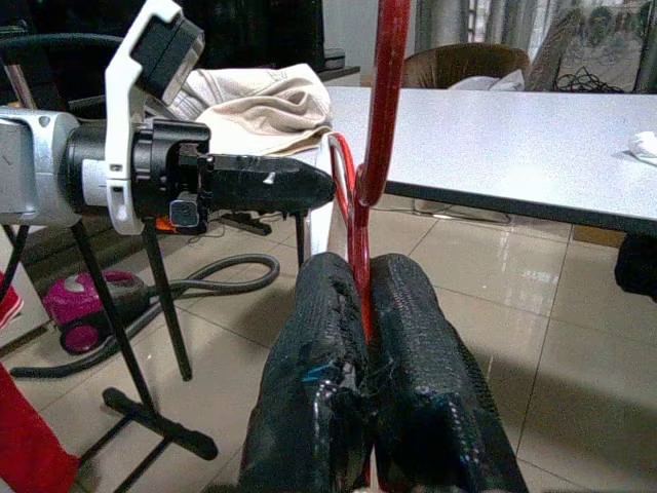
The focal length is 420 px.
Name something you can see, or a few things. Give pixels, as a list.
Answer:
- red wire (360, 247)

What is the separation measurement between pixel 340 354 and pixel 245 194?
0.554ft

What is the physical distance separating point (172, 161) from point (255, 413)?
18.0 cm

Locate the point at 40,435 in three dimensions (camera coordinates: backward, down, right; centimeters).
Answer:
(-75.4, 35.7, -53.3)

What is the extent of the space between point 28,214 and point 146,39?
109mm

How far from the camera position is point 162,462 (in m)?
0.931

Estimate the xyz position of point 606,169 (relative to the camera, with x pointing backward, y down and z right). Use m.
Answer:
(-0.491, -0.087, 0.334)

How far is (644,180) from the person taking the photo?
1.506ft

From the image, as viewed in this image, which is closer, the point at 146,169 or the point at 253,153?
the point at 146,169

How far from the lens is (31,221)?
0.217 m

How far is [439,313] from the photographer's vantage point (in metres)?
0.074

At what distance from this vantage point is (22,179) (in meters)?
0.207

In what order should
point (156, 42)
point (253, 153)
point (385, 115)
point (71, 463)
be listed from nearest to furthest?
point (385, 115), point (156, 42), point (253, 153), point (71, 463)

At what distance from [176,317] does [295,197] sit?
899mm

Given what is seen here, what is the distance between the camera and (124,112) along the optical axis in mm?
204

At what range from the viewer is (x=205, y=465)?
3.006 feet

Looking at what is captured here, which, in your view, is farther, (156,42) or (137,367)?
(137,367)

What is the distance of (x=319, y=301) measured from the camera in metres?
0.070
